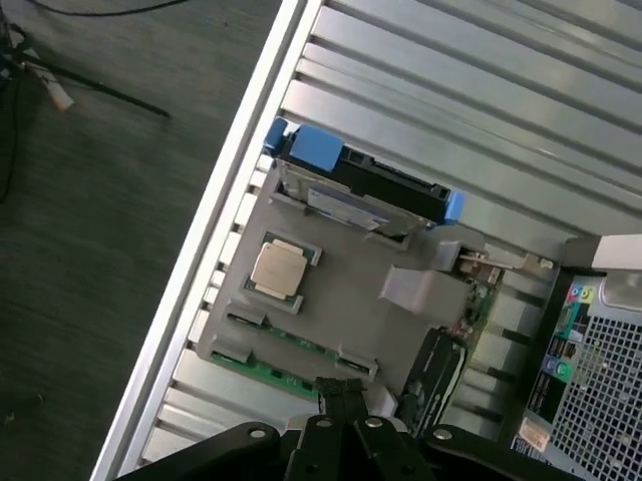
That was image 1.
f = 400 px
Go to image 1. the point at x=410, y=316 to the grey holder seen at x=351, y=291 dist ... 6.0 cm.
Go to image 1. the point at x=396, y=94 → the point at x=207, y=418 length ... 36.3 cm.
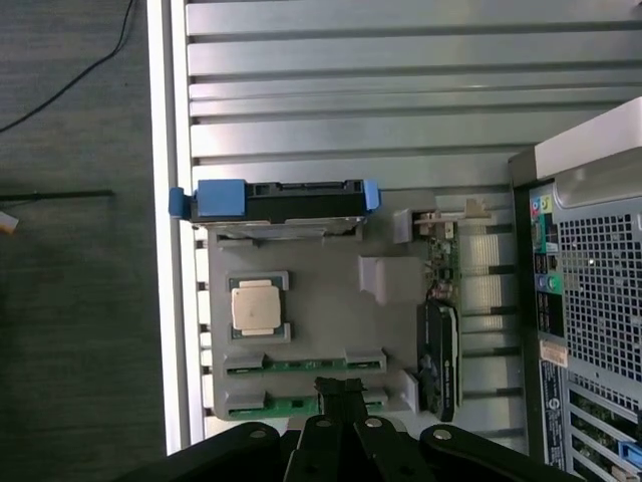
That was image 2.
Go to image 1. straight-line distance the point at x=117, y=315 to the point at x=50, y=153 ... 54.6 cm.
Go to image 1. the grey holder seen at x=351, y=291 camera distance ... 36.9 cm.
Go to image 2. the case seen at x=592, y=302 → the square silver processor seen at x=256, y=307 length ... 27.0 cm.
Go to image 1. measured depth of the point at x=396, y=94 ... 38.8 cm.
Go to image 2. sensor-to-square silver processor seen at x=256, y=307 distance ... 35.6 cm.
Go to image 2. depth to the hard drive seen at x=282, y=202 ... 22.3 cm.
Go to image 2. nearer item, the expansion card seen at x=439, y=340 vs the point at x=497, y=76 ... The expansion card seen at x=439, y=340.
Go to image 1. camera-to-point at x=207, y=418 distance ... 37.3 cm.
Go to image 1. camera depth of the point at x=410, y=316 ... 36.9 cm.
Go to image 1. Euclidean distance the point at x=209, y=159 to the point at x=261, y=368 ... 99.1 cm.
